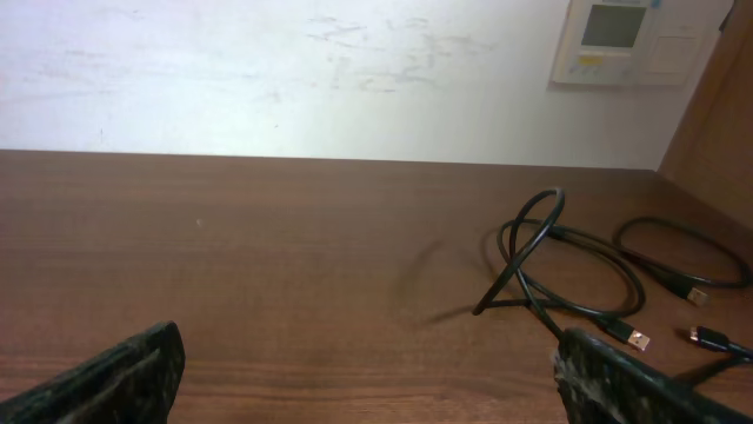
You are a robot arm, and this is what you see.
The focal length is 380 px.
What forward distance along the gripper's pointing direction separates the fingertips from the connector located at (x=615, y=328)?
About 7.3 in, forward only.
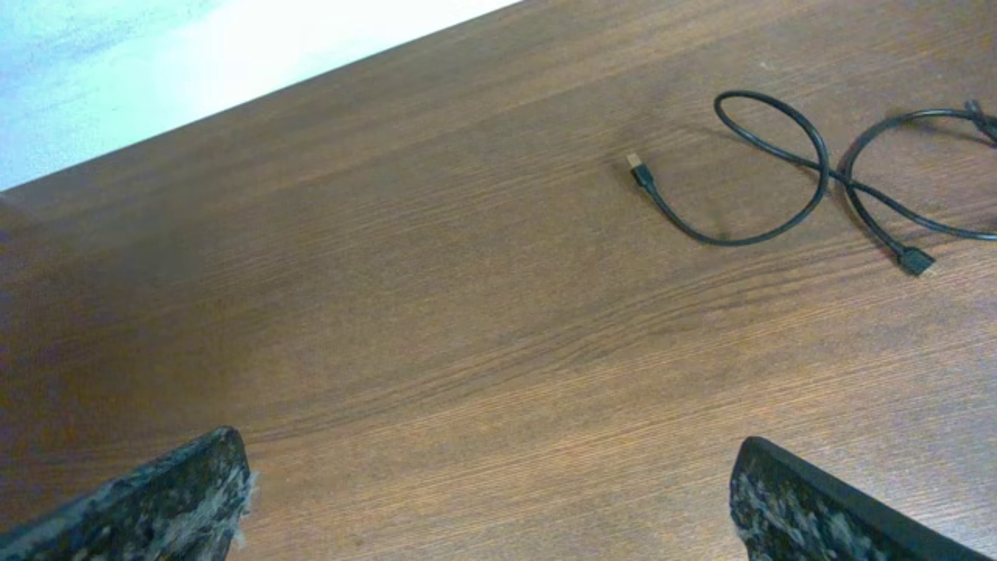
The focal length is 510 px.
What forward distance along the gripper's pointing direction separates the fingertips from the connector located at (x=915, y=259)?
About 11.4 in, forward only.
